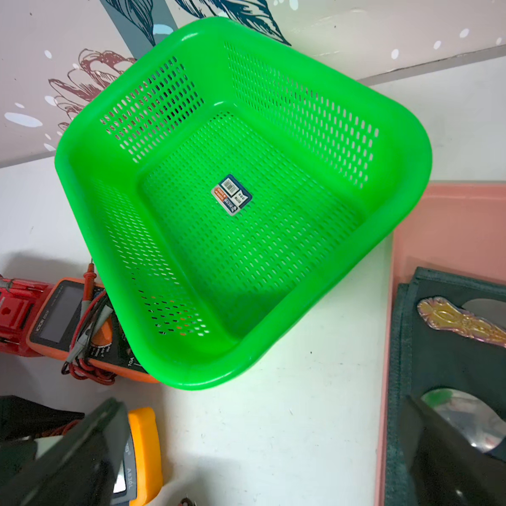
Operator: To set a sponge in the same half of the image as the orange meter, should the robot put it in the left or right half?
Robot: left
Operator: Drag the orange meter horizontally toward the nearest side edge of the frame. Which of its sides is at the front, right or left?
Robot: left
